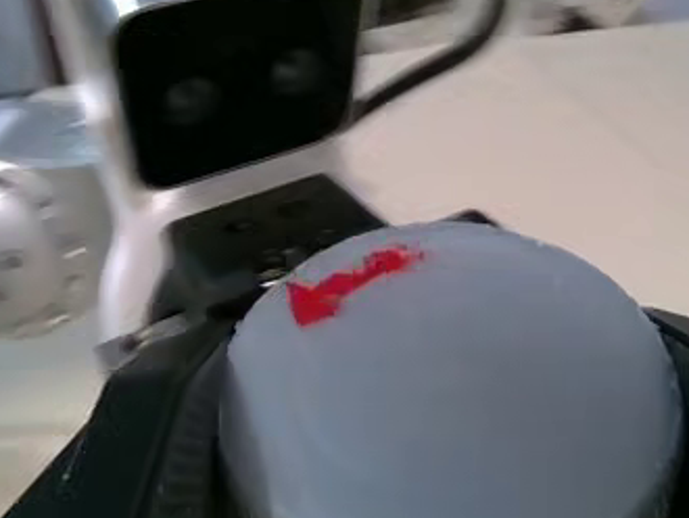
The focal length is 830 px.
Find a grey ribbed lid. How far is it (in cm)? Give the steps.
Position in the image: (454, 431)
Endpoints: (222, 430), (679, 430)
Apparent size = 679 - 222 = 457 px
Actual size ~ 4.5 cm
Depth = focal length * actual size / apparent size = 830 * 4.5 / 457 = 8.2 cm
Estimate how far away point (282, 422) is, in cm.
8.0
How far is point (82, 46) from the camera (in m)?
0.126
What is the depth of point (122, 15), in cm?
11.7
